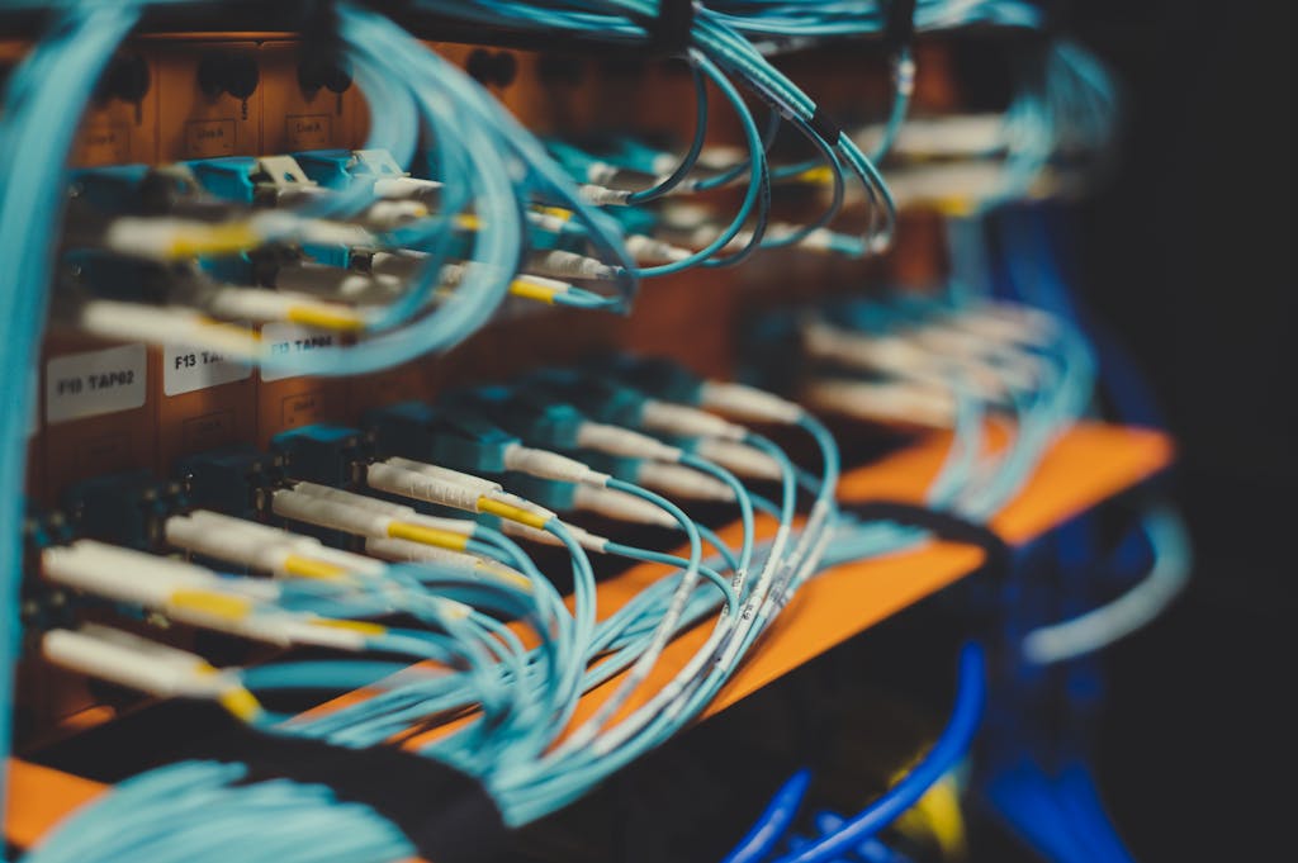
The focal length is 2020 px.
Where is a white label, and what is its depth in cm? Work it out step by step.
Location: (95, 383)
Opposite edges: (46, 397), (147, 368)
Size in the image = √((147 - 46)² + (397 - 368)²) = 105 px
Real size ≈ 1.8 cm
Depth = focal length · real size / size in the image = 2020 · 1.8 / 105 = 34.6 cm
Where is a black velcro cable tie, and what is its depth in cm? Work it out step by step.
Location: (385, 791)
Opposite edges: (224, 736), (505, 834)
Size in the image = √((505 - 224)² + (834 - 736)²) = 298 px
Real size ≈ 4.7 cm
Depth = focal length · real size / size in the image = 2020 · 4.7 / 298 = 31.9 cm
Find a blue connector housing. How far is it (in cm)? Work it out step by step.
Location: (440, 436)
Opposite edges: (365, 421), (520, 441)
Size in the image = √((520 - 365)² + (441 - 421)²) = 156 px
Real size ≈ 3.0 cm
Depth = focal length · real size / size in the image = 2020 · 3.0 / 156 = 38.8 cm
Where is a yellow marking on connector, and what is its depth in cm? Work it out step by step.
Location: (214, 240)
Opposite edges: (167, 247), (260, 235)
Size in the image = √((260 - 167)² + (247 - 235)²) = 94 px
Real size ≈ 1.4 cm
Depth = focal length · real size / size in the image = 2020 · 1.4 / 94 = 30.1 cm
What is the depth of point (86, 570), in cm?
33.1
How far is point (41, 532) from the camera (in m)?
0.339
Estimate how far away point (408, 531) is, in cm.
34.9
